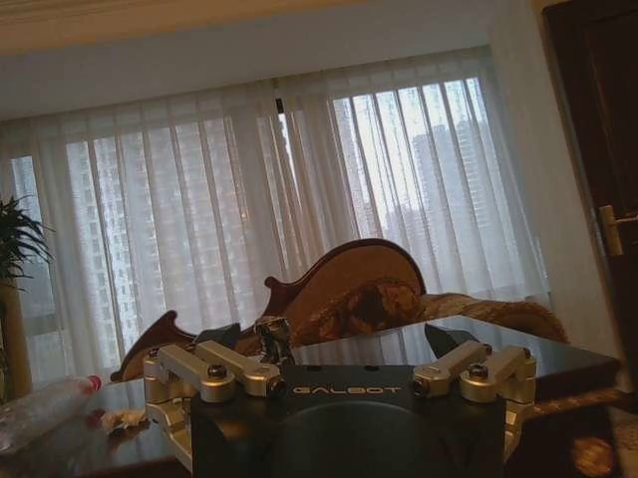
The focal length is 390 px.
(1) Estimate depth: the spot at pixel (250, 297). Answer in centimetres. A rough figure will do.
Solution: 266 cm
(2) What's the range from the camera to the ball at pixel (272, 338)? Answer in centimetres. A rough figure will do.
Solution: 61 cm
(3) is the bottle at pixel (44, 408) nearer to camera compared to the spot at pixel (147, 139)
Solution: Yes
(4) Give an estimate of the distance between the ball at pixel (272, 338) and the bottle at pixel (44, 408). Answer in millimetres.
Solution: 333 mm
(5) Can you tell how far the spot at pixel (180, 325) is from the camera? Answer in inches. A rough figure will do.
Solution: 102 in
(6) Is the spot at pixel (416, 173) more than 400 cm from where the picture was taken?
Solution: No
